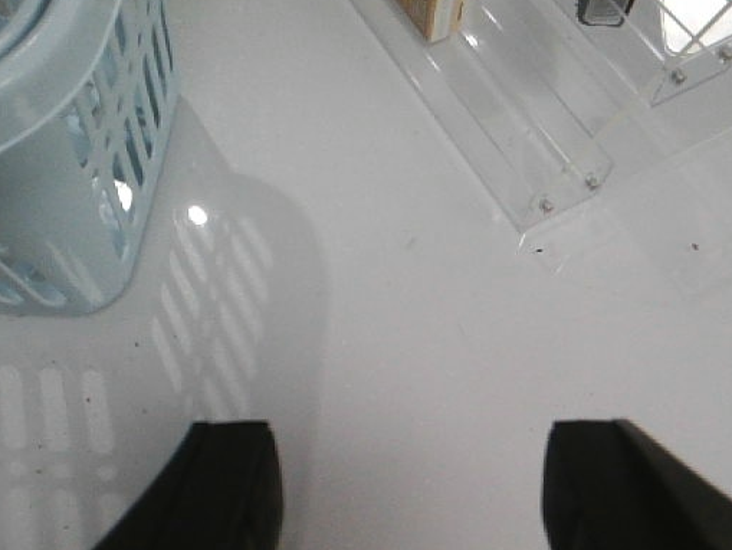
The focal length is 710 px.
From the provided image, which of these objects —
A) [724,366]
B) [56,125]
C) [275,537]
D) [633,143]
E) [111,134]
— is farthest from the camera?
[633,143]

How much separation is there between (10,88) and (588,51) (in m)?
0.366

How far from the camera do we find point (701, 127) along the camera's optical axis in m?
0.429

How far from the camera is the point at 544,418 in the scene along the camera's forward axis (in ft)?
1.129

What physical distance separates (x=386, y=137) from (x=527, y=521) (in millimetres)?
227

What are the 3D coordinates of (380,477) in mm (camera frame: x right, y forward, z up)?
(7, 330, -94)

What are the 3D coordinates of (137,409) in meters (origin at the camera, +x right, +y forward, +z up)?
(-0.109, 0.343, -0.064)

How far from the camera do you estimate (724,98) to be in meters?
0.440

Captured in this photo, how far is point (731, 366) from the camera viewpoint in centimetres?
35.8

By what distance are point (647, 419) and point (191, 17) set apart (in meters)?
0.360

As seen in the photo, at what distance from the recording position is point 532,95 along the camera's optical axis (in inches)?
17.24

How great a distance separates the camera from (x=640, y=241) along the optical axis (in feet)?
1.285

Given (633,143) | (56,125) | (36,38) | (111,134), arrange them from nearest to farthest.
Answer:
(36,38), (56,125), (111,134), (633,143)

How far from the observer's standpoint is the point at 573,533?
0.314ft

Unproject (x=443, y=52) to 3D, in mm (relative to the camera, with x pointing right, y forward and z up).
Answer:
(50, 452, 141)

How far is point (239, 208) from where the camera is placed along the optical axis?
396mm

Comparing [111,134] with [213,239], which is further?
[213,239]

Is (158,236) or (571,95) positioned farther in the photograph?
(571,95)

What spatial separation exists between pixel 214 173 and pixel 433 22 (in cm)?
16.1

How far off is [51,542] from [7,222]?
5.77 inches

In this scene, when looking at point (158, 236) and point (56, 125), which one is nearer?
point (56, 125)

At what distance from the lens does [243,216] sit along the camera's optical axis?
394mm

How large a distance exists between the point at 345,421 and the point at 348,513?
43mm
